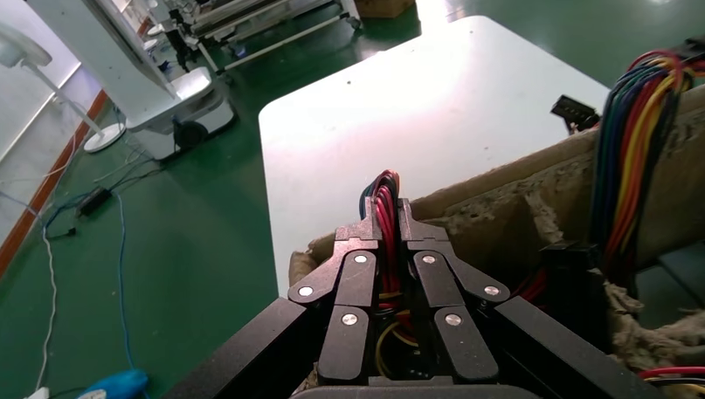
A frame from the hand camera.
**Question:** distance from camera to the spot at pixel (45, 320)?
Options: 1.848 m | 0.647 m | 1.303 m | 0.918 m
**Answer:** 1.848 m

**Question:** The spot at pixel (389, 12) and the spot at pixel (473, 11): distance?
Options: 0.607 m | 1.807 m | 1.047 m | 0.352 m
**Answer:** 0.607 m

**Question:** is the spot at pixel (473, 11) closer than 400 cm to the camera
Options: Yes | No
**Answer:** Yes

